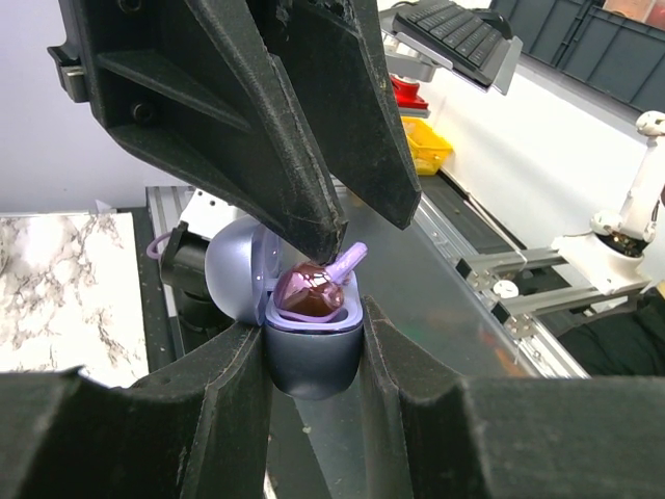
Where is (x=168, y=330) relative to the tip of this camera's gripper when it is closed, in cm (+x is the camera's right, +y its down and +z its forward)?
(-20.8, 7.9, 37.3)

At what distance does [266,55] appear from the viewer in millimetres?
90

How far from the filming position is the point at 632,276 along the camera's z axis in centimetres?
81.0

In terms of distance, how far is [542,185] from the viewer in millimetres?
2295

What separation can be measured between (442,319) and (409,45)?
1.337ft

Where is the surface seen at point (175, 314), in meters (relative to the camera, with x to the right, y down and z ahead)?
(-0.214, 0.080, 0.542)

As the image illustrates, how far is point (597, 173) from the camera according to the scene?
6.640 feet

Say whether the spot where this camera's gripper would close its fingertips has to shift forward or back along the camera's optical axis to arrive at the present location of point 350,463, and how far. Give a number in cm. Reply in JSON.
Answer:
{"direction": "forward", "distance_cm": 29.7}

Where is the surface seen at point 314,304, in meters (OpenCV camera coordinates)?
(-0.006, 0.013, 0.108)

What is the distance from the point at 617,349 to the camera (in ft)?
2.484

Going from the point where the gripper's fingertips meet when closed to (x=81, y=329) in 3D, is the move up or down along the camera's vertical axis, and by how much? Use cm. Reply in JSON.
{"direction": "down", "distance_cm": 7.2}

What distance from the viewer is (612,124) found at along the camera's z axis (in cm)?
196.4

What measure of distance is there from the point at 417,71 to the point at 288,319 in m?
0.733

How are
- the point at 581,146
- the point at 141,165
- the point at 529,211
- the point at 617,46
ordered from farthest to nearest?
the point at 529,211
the point at 581,146
the point at 617,46
the point at 141,165

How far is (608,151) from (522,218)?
0.590 m

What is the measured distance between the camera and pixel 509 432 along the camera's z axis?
31 millimetres

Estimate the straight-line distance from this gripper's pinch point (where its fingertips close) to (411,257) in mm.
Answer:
635

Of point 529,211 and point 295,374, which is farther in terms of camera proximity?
point 529,211

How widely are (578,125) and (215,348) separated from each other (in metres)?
2.472

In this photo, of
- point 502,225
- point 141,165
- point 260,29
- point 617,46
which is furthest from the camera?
point 502,225

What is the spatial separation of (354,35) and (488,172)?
273.4 cm

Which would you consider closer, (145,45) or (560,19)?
(145,45)

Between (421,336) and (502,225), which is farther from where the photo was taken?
(502,225)

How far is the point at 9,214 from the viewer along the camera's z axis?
61.4cm

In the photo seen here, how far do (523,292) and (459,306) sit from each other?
0.522 feet

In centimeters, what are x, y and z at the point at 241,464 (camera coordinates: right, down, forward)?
(-2.1, 4.6, 8.9)

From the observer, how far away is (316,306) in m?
0.108
